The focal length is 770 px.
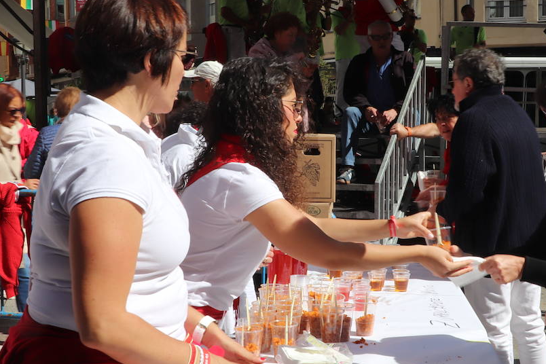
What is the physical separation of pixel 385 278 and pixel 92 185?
241 centimetres

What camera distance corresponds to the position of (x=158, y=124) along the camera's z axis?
5810 millimetres

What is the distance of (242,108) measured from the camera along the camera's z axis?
2.64 m

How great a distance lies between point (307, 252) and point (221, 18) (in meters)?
7.06

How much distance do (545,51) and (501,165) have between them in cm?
2321

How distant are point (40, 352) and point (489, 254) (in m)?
3.17

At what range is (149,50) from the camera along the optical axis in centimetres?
168

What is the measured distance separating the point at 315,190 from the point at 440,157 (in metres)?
2.97

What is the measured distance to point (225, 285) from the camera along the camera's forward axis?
252 centimetres

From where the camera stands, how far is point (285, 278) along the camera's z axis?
154 inches

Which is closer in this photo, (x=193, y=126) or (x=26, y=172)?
(x=193, y=126)

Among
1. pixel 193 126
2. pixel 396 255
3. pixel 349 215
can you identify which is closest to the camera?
pixel 396 255

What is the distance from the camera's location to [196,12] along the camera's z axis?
40.5 m

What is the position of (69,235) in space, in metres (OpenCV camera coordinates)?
(-0.39, 0.10, 1.48)

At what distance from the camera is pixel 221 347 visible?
211 cm

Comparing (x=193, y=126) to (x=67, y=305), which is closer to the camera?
(x=67, y=305)

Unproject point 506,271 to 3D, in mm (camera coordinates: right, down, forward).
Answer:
(718, 277, 2334)

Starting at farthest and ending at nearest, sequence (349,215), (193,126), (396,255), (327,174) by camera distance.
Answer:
1. (349,215)
2. (327,174)
3. (193,126)
4. (396,255)

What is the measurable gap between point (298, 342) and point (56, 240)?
1.10 m

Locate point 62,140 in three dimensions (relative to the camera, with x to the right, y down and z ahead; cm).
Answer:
(-44, -9, 162)

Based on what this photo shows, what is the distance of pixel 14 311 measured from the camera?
6.54m

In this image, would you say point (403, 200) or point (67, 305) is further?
point (403, 200)

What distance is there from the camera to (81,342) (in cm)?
161
